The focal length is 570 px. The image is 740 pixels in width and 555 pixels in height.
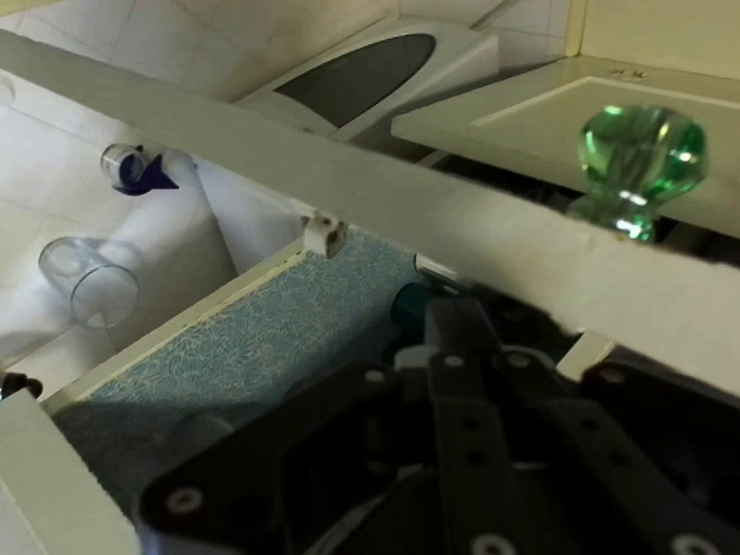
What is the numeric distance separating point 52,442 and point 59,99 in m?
0.483

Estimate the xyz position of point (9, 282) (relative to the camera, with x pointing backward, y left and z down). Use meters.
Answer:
(-0.730, 0.477, 0.007)

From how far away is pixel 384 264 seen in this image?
0.714 metres

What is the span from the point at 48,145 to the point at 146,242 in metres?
0.199

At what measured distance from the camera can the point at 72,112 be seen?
71.1cm

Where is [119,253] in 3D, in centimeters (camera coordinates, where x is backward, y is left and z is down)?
(-82.6, 37.3, -3.6)

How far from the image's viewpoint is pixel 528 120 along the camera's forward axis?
0.663 metres

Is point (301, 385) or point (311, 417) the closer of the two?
point (311, 417)

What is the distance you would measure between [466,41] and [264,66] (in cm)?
32.4

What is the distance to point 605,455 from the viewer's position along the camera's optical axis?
0.091m

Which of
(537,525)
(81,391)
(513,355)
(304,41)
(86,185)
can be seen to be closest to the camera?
(537,525)

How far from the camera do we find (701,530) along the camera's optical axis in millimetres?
73

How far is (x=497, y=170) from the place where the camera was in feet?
2.026

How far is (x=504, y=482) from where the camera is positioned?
83 mm

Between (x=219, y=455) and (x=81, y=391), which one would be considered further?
(x=81, y=391)

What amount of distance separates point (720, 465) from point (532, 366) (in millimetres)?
38

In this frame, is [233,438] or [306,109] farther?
[306,109]

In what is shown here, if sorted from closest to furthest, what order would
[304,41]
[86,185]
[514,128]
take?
[514,128] → [86,185] → [304,41]

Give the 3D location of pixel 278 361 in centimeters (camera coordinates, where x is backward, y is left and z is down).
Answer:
(-62.7, 10.2, 9.3)

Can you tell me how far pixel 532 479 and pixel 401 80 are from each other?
2.563ft

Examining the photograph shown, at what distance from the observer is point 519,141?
0.592 metres

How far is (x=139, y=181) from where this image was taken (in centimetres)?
76.6

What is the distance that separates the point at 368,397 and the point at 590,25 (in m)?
1.051
